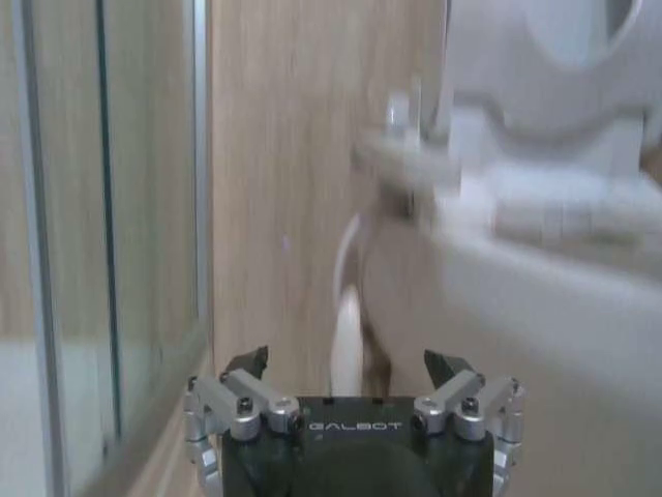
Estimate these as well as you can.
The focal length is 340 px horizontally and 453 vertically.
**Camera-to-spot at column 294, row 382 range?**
It's 85.6 centimeters away.

